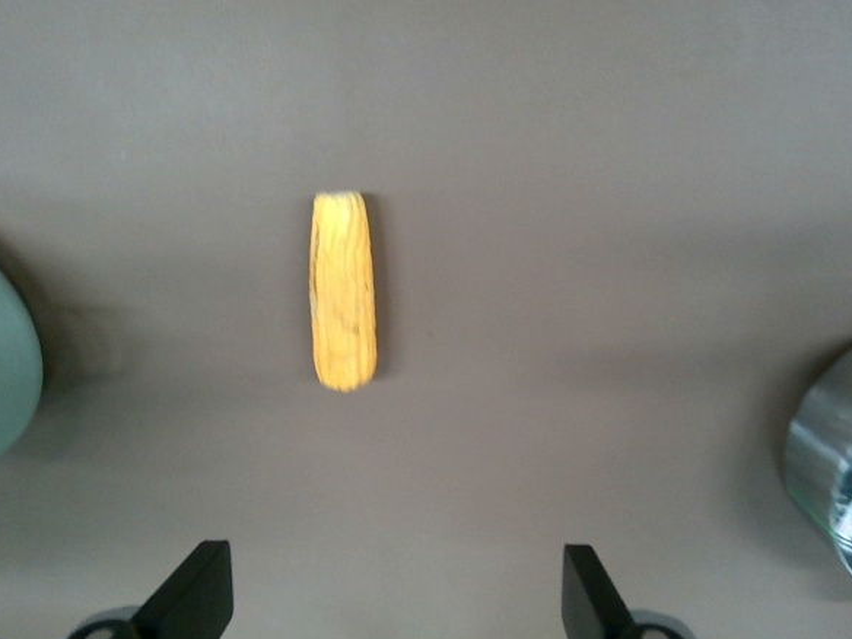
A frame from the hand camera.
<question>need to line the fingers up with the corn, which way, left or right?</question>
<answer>left</answer>
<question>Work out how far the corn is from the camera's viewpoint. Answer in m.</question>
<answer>0.436</answer>
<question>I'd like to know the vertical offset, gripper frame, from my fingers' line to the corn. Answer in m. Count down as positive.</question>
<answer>-0.074</answer>
